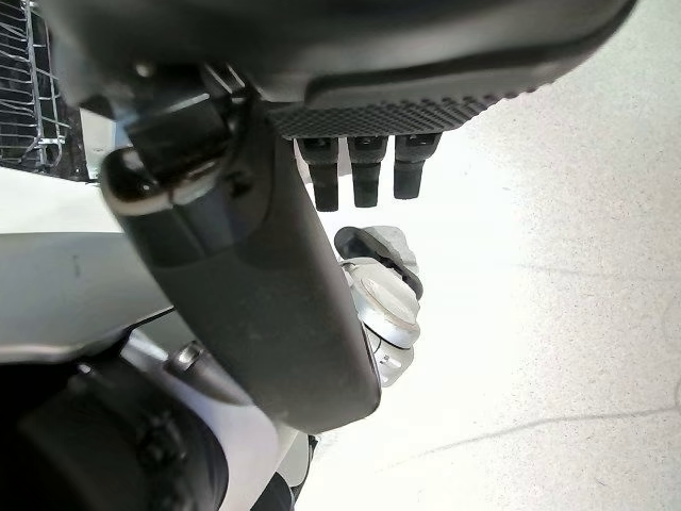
Operator: Find the depth of the point at (614, 105). Measure in inches.
Robot: I'd estimate 20.3 inches.
Operator: How far is the point at (385, 224) from where the picture was taken? Measure in inches.
Robot: Around 23.5 inches.
Operator: If I'm looking through this camera, how far away is the point at (50, 106)? Measure in inches.
Robot: 18.7 inches.
